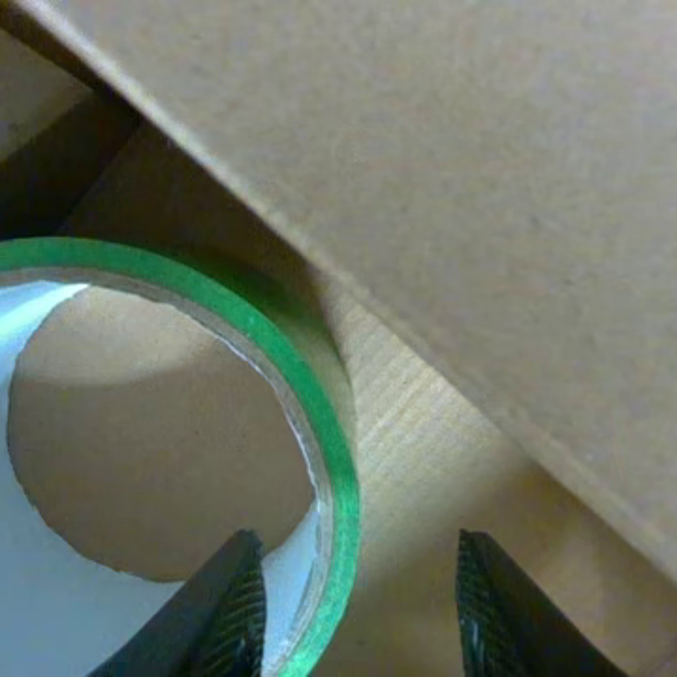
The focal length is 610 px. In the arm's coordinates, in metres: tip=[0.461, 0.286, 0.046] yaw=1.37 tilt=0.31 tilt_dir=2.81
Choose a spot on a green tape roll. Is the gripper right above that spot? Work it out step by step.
Green tape roll: pixel (232, 301)
Where the gripper would land: (361, 557)
Gap right in the picture ≈ -0.019 m
Gap up in the picture ≈ 0.040 m
Picture right, in the arm's axes = (cos(yaw), sin(yaw)) = (cos(1.37), sin(1.37)) = (0.199, 0.980)
Picture up, in the arm's axes = (-sin(yaw), cos(yaw)) = (-0.980, 0.199)
Move = gap right × picture right + gap up × picture up = -0.019 × (0.199, 0.980) + 0.040 × (-0.980, 0.199) = (-0.043, -0.011) m
New position = tip + move = (0.461, 0.286) + (-0.043, -0.011) = (0.418, 0.275) m
Length of the move = √((-0.043)² + (-0.011)²) = 0.044 m
Lined up (within 0.02 m)? 0.044 ≥ 0.02, so no
